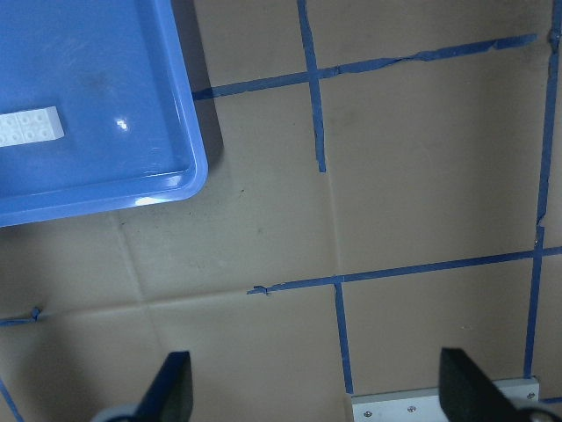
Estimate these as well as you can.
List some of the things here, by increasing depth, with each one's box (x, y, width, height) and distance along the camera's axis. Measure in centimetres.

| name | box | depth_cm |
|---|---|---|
| blue plastic tray | [0, 0, 207, 226] | 41.1 |
| white rectangular block | [0, 106, 64, 41] | 41.3 |
| white rectangular block | [351, 378, 188, 44] | 56.5 |

